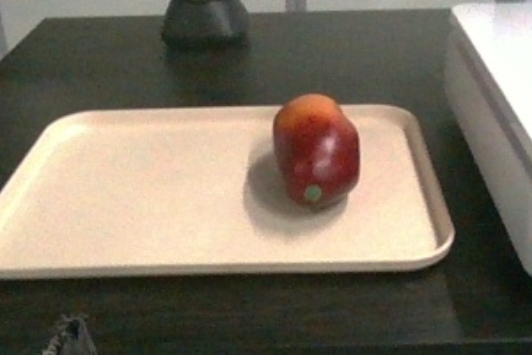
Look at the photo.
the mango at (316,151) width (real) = 0.059 m
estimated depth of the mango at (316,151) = 0.461 m
